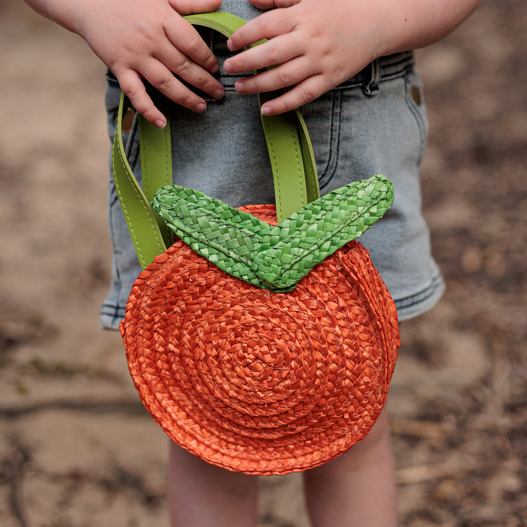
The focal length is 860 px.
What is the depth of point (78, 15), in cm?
56.7
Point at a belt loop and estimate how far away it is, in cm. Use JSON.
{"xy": [373, 79], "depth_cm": 58.5}
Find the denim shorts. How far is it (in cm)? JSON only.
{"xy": [340, 153], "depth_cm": 58.6}
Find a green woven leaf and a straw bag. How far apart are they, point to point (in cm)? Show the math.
Green woven leaf: at (266, 240), depth ≈ 52.8 cm
Straw bag: at (255, 305), depth ≈ 53.2 cm
Difference across the image ≈ 4.1 cm
Depth difference = 53.2 - 52.8 = 0.4 cm
Straight-line distance = √(difference across the image² + depth difference²) = √(4.1² + 0.4²) = 4.1 cm
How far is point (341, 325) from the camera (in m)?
0.531
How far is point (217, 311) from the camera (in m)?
0.538
